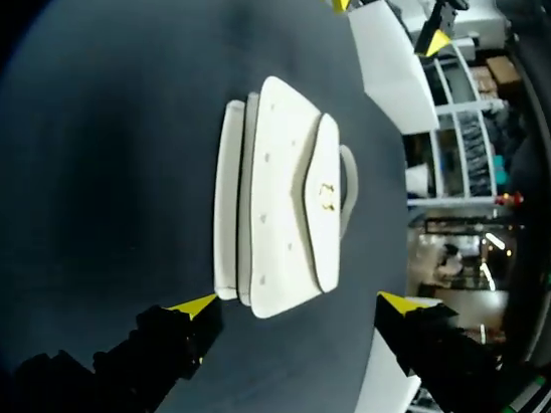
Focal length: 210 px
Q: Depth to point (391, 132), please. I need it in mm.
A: 537 millimetres
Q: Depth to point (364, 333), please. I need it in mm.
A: 383 millimetres
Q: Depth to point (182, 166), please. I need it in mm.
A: 171 millimetres
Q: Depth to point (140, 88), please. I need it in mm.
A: 140 millimetres
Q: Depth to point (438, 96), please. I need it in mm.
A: 2142 millimetres
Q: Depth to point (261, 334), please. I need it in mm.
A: 211 millimetres
